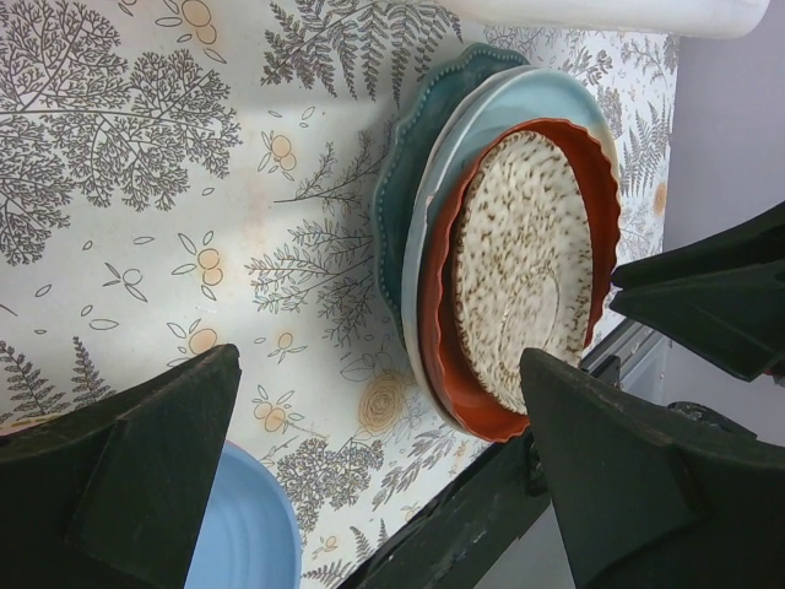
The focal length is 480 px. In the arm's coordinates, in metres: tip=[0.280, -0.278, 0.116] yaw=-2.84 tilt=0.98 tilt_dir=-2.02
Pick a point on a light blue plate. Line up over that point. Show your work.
Light blue plate: pixel (249, 549)
Going straight down, the gripper lands at: (226, 305)
Offset right in the image ≈ -0.014 m (measured in the arm's xy plane; from this camera angle, the point appears right of the landing spot)
Offset up in the image ≈ -0.101 m
Image right, in the arm's axes = (cos(yaw), sin(yaw)) = (cos(-2.84), sin(-2.84)) = (-0.955, -0.297)
Image up, in the arm's axes = (-sin(yaw), cos(yaw)) = (0.297, -0.955)
Move = offset right × image right + offset up × image up = -0.014 × (-0.955, -0.297) + (-0.101) × (0.297, -0.955) = (-0.017, 0.101) m
Goal = tip + move = (0.280, -0.278) + (-0.017, 0.101) = (0.263, -0.177) m
Distance to move = √((-0.017)² + 0.101²) = 0.102 m
Lined up to begin with (within 0.02 m)? 0.102 ≥ 0.02, so no
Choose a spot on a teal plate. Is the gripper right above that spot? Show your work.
Teal plate: pixel (448, 85)
Going straight down, the gripper lands at: (226, 305)
Offset right in the image ≈ 0.113 m
Offset up in the image ≈ 0.104 m
Image right, in the arm's axes = (cos(yaw), sin(yaw)) = (cos(-2.84), sin(-2.84)) = (-0.955, -0.297)
Image up, in the arm's axes = (-sin(yaw), cos(yaw)) = (0.297, -0.955)
Move = offset right × image right + offset up × image up = 0.113 × (-0.955, -0.297) + 0.104 × (0.297, -0.955) = (-0.077, -0.133) m
Goal = tip + move = (0.280, -0.278) + (-0.077, -0.133) = (0.203, -0.411) m
Distance to move = √((-0.077)² + (-0.133)²) = 0.154 m
Lined up (within 0.02 m)? 0.154 ≥ 0.02, so no
